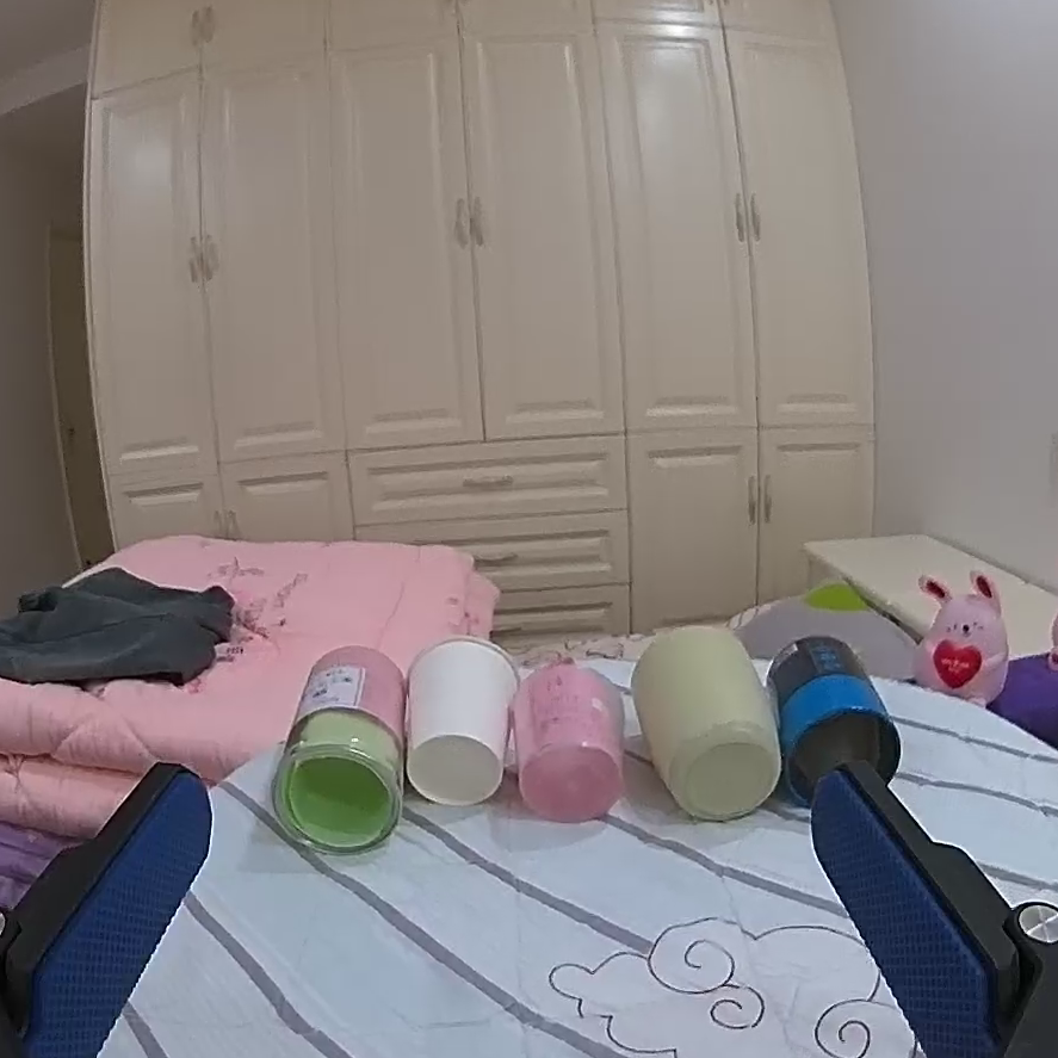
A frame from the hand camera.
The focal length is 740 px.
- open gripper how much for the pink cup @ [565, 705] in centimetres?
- ~5.5 cm
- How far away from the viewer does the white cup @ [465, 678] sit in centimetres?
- ~42.2 cm
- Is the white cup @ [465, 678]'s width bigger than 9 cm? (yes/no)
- no
